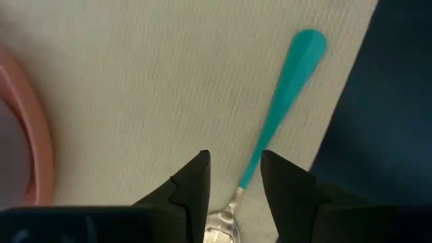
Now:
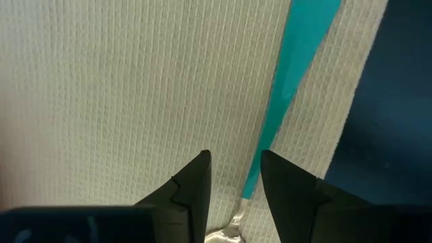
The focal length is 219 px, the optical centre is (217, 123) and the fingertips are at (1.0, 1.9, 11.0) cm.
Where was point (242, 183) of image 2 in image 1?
[240, 174]
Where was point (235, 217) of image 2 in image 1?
[231, 204]
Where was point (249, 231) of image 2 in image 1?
[241, 217]
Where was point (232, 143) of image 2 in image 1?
[233, 141]
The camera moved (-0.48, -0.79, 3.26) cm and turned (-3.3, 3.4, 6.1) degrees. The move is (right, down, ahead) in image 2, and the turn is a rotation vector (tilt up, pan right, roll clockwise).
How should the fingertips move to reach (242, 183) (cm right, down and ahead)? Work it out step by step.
In image 1: (240, 174)
Lens distortion: small
Corrected for the turn = (240, 174) rotated by (3.3, -3.4, -6.1) degrees = (231, 159)
Disparity in y = 159 - 183 = -24 px
Pixels from centre = 159 - 123 = 36 px
Depth = (focal length · move down - pixels from centre · move ahead) / disparity = (219 · (-0.79) - 36 · 3.26) / (-24) = (-173.01 - 117.36) / (-24) = -290.37 / (-24) = 12.1 cm
Right of the camera = (x - centre x) · depth / focal length = (242 - 217) · 12.1 / 219 = 1.4 cm
Down from the camera = (y - centre y) · depth / focal length = (183 - 123) · 12.1 / 219 = 3.3 cm
From the fingertips = (right, down, depth) - fingertips = (1.4, 3.3, 12.1) - (1.0, 1.9, 11.0) = (0.4, 1.4, 1.1) cm
Between the fingers? maybe
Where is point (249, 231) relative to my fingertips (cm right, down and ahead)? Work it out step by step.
In image 1: (241, 217)
Lens distortion: small
Corrected for the turn = (241, 217) rotated by (3.3, -3.4, -6.1) degrees = (236, 200)
Disparity in y = 200 - 231 = -31 px
Pixels from centre = 200 - 123 = 77 px
Depth = (focal length · move down - pixels from centre · move ahead) / disparity = (219 · (-0.79) - 77 · 3.26) / (-31) = (-173.01 - 251.02) / (-31) = -424.03 / (-31) = 13.7 cm
Right of the camera = (x - centre x) · depth / focal length = (249 - 217) · 13.7 / 219 = 2.0 cm
Down from the camera = (y - centre y) · depth / focal length = (231 - 123) · 13.7 / 219 = 6.8 cm
From the fingertips = (right, down, depth) - fingertips = (2.0, 6.8, 13.7) - (1.0, 1.9, 11.0) = (1.0, 4.9, 2.7) cm
Between the fingers? no
